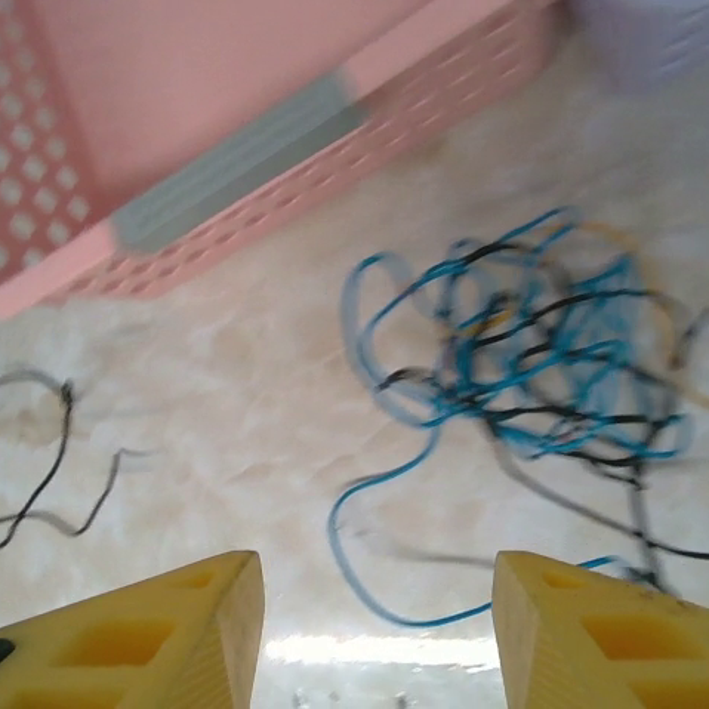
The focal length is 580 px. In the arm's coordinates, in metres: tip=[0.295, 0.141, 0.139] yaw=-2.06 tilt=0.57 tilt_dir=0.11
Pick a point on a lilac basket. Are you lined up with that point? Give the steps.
Lilac basket: pixel (649, 39)
Going straight down, the gripper lands at: (494, 457)
Offset right in the picture: about 0.051 m
Offset up in the picture: about 0.130 m
Picture right, in the arm's axes = (cos(yaw), sin(yaw)) = (cos(-2.06), sin(-2.06)) = (-0.470, -0.883)
Picture up, in the arm's axes = (-sin(yaw), cos(yaw)) = (0.883, -0.470)
Move = offset right * picture right + offset up * picture up = 0.051 * (-0.470, -0.883) + 0.130 * (0.883, -0.470) = (0.091, -0.106) m
Goal = tip + move = (0.295, 0.141) + (0.091, -0.106) = (0.386, 0.035) m
Distance to move = sqrt(0.091^2 + (-0.106)^2) = 0.140 m
Lined up (within 0.02 m)? 0.140 >= 0.02, so no
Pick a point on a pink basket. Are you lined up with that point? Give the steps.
Pink basket: pixel (102, 145)
Going straight down, the gripper lands at: (494, 457)
Offset right in the picture: about -0.173 m
Offset up in the picture: about 0.135 m
Picture right, in the arm's axes = (cos(yaw), sin(yaw)) = (cos(-2.06), sin(-2.06)) = (-0.470, -0.883)
Picture up, in the arm's axes = (-sin(yaw), cos(yaw)) = (0.883, -0.470)
Move = offset right * picture right + offset up * picture up = -0.173 * (-0.470, -0.883) + 0.135 * (0.883, -0.470) = (0.201, 0.089) m
Goal = tip + move = (0.295, 0.141) + (0.201, 0.089) = (0.496, 0.230) m
Distance to move = sqrt(0.201^2 + 0.089^2) = 0.220 m
Lined up (within 0.02 m)? 0.220 >= 0.02, so no
